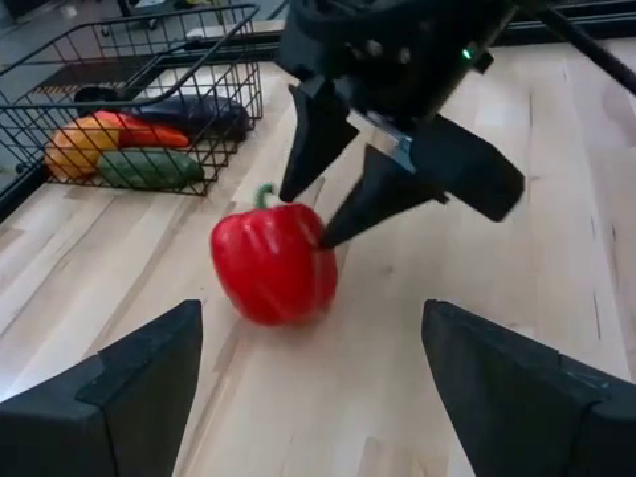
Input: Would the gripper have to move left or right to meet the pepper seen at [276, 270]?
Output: left
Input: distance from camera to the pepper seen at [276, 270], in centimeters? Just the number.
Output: 26.9
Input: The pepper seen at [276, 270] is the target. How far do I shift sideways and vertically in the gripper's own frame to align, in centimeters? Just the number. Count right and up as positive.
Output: (-1.0, -5.3)
